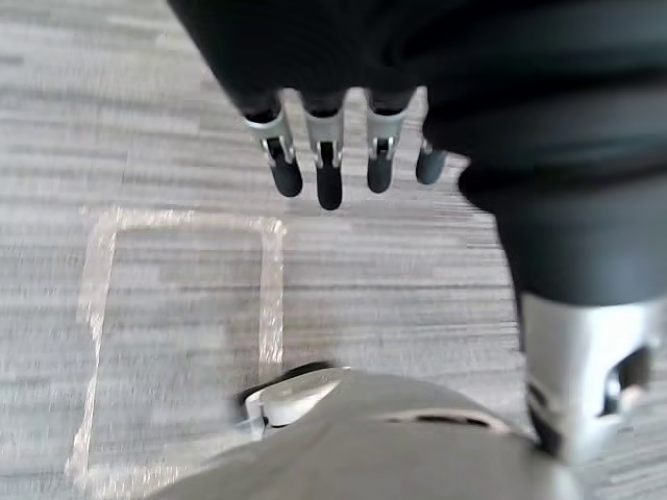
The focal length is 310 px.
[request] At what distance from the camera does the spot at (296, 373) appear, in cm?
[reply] 53.4 cm
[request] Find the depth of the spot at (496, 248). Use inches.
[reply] 28.6 in
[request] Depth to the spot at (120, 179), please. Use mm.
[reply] 536 mm
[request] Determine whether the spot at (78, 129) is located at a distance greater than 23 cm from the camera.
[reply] yes
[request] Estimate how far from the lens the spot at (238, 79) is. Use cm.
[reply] 7.1 cm
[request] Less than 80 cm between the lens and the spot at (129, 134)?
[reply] yes
